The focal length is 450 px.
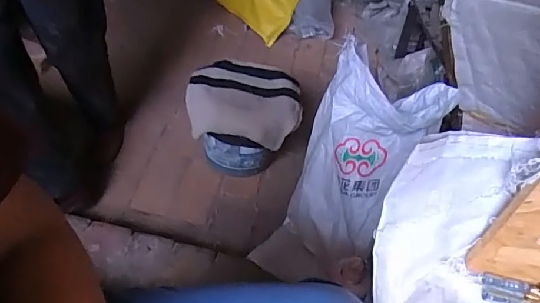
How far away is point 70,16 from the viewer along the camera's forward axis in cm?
86.8

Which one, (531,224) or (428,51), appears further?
(428,51)

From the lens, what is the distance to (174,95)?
152.1 cm

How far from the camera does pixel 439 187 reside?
483 mm

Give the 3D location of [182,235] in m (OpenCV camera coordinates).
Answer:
(-0.240, 0.229, 1.216)

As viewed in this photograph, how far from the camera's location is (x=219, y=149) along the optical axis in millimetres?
1262

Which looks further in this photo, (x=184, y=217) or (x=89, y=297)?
(x=184, y=217)

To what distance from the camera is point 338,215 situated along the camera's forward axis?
1043 mm

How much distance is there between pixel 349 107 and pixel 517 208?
0.485 m

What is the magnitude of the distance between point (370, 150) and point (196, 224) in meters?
0.557

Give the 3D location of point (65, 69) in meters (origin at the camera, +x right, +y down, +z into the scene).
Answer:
(-0.463, -0.186, 1.005)

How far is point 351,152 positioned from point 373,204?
0.117m

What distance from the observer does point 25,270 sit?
0.342 metres

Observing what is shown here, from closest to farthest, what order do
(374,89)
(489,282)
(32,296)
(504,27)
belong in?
1. (32,296)
2. (489,282)
3. (374,89)
4. (504,27)

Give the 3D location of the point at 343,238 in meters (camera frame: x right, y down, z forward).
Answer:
(0.170, 0.202, 1.034)

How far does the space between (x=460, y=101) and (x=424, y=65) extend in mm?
570

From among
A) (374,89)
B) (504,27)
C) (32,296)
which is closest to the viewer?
(32,296)

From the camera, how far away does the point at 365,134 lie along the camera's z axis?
2.950ft

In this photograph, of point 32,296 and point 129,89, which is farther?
point 129,89

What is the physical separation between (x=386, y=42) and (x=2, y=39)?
1.352m

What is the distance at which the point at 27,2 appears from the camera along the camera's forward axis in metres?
0.841

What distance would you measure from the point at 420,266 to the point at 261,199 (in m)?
0.783

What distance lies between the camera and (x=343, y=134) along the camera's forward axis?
911 mm
